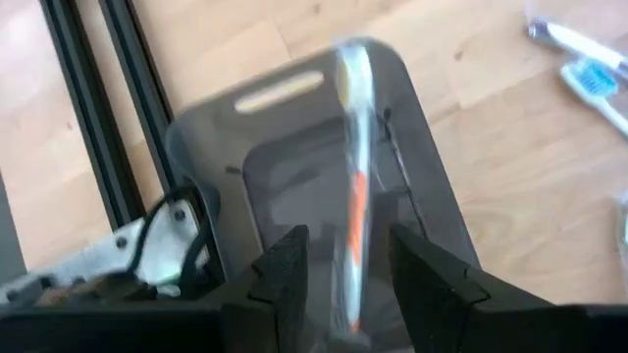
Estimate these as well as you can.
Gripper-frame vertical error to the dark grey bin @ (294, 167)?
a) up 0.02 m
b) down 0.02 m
b

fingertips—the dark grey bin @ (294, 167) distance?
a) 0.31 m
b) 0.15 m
b

